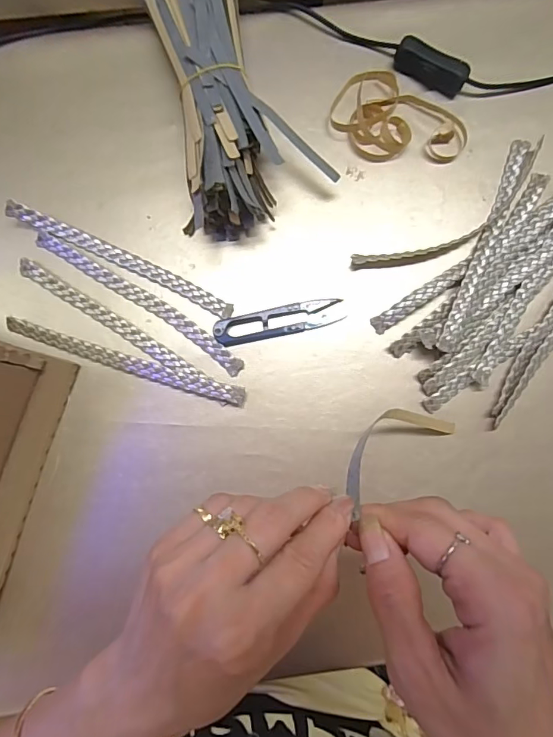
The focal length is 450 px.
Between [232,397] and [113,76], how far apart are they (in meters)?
0.287

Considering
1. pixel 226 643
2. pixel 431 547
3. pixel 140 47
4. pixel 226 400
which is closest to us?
pixel 226 643

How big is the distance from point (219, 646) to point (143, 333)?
0.246 m

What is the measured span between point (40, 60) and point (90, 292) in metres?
0.210

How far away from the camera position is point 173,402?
1.150ft

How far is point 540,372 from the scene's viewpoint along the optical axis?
0.351m

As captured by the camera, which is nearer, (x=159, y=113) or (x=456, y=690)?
(x=456, y=690)

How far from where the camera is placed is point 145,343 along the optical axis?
351mm

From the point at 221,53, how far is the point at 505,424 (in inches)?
13.74

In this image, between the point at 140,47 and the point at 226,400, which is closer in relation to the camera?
the point at 226,400

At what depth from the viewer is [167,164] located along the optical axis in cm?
36.9

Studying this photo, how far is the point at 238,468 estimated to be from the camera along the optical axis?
13.52 inches

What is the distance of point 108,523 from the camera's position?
33.8 centimetres

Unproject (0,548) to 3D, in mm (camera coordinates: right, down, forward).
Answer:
(-202, 132, 331)

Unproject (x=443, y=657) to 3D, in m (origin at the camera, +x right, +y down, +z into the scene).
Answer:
(0.065, 0.112, 0.175)

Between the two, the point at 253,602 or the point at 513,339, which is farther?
the point at 513,339

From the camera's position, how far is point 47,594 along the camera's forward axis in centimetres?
33.1

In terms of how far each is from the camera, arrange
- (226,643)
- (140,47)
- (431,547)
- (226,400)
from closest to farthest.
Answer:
(226,643), (431,547), (226,400), (140,47)

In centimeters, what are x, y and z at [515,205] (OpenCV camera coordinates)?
(19.2, -13.1, 36.3)

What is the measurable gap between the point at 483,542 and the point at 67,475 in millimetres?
287

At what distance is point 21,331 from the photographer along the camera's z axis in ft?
1.138

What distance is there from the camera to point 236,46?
13.24 inches
